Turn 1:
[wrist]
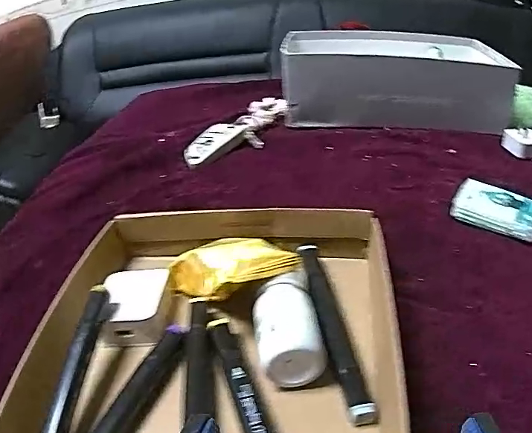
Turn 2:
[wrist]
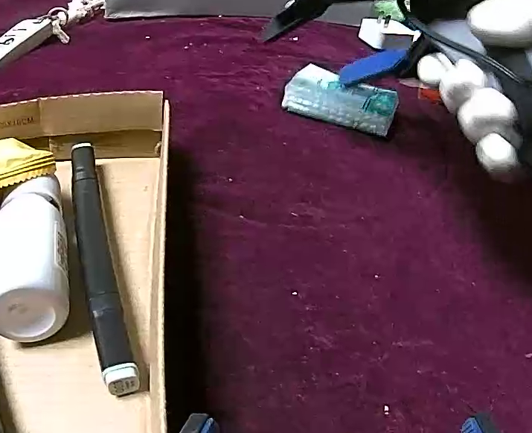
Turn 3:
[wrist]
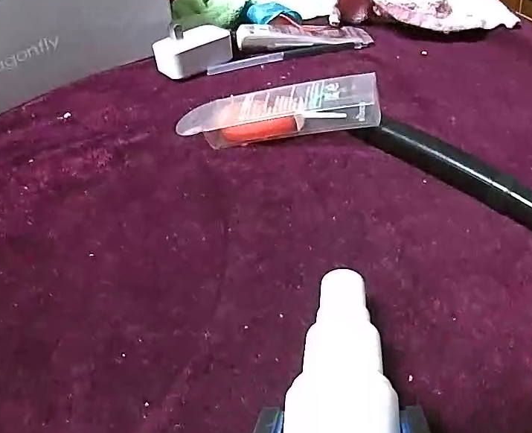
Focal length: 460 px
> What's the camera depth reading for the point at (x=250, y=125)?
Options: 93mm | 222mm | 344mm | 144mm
222mm
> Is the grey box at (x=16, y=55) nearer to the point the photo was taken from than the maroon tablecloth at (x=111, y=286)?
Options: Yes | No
No
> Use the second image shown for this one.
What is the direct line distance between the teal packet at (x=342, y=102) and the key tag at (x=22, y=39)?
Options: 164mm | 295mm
295mm
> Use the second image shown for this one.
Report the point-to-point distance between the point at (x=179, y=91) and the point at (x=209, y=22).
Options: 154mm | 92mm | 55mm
154mm
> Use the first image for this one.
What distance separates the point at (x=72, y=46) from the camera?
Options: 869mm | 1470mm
1470mm
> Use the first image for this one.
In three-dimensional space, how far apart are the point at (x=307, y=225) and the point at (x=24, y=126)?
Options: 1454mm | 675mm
1454mm
